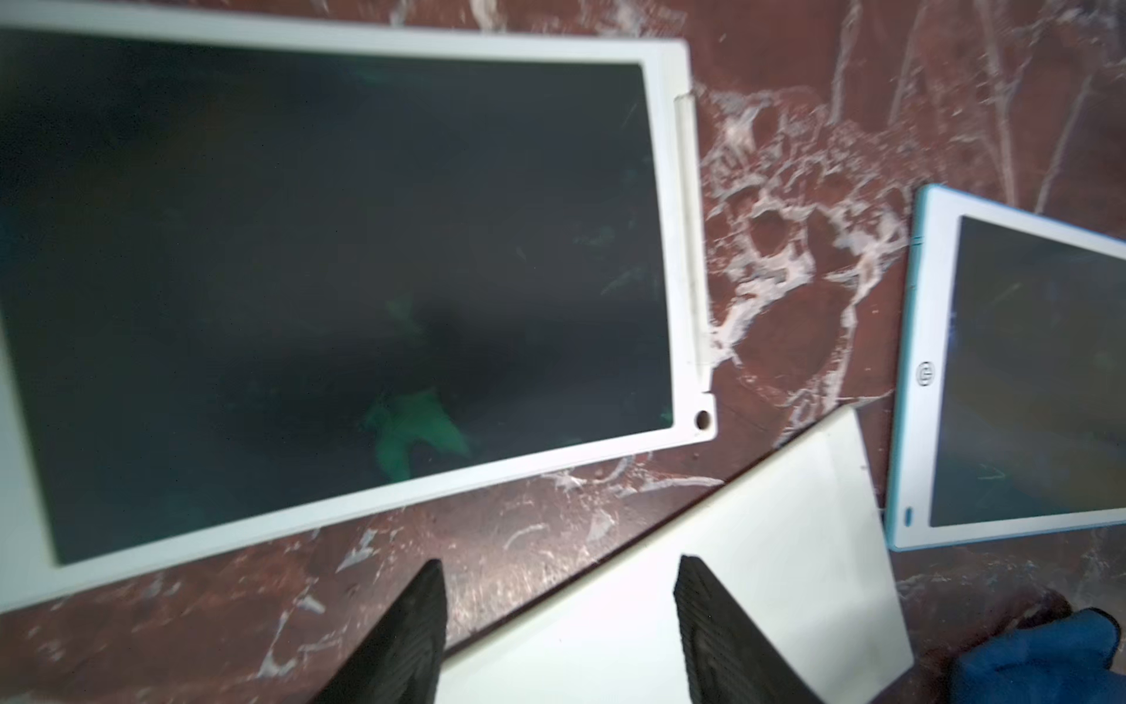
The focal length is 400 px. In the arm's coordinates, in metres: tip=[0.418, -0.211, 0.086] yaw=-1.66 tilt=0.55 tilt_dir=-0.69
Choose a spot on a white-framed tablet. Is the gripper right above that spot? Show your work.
White-framed tablet: pixel (1010, 412)
Spot straight below the gripper: (509, 484)
Offset right in the picture ~ 0.312 m
Offset up in the picture ~ 0.010 m
Picture right, in the arm's axes = (cos(yaw), sin(yaw)) = (cos(-1.66), sin(-1.66)) = (-0.089, -0.996)
Picture up, in the arm's axes = (-sin(yaw), cos(yaw)) = (0.996, -0.089)
Move = offset right * picture right + offset up * picture up = 0.312 * (-0.089, -0.996) + 0.010 * (0.996, -0.089) = (-0.018, -0.312) m
New position = tip + move = (0.418, -0.211) + (-0.018, -0.312) = (0.400, -0.523) m
Length of the move = sqrt((-0.018)**2 + (-0.312)**2) = 0.313 m
Lined up (within 0.02 m)? 0.313 >= 0.02, so no
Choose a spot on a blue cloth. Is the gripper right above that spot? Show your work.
Blue cloth: pixel (1022, 673)
Spot straight below the gripper: (509, 484)
Offset right in the picture ~ 0.313 m
Offset up in the picture ~ -0.140 m
Picture right, in the arm's axes = (cos(yaw), sin(yaw)) = (cos(-1.66), sin(-1.66)) = (-0.089, -0.996)
Picture up, in the arm's axes = (-sin(yaw), cos(yaw)) = (0.996, -0.089)
Move = offset right * picture right + offset up * picture up = 0.313 * (-0.089, -0.996) + (-0.140) * (0.996, -0.089) = (-0.167, -0.299) m
New position = tip + move = (0.418, -0.211) + (-0.167, -0.299) = (0.251, -0.510) m
Length of the move = sqrt((-0.167)**2 + (-0.299)**2) = 0.342 m
Lined up (within 0.02 m)? 0.342 >= 0.02, so no
